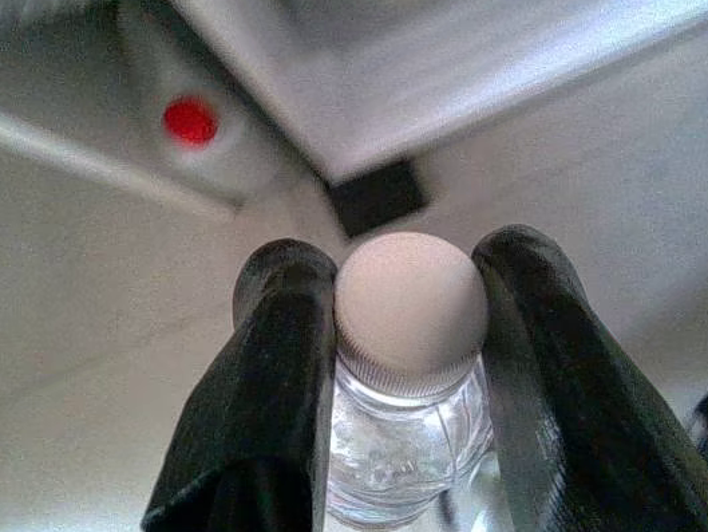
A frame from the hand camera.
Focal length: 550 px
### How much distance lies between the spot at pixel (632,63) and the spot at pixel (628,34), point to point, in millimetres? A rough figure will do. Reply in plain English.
Best guess: 69 millimeters.

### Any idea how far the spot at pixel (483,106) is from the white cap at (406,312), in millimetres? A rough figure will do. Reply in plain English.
About 594 millimeters, straight-line.

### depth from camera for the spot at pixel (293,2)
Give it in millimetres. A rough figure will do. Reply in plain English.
Depth: 526 millimeters.

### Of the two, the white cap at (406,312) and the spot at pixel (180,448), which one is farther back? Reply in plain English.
The white cap at (406,312) sits farther back.

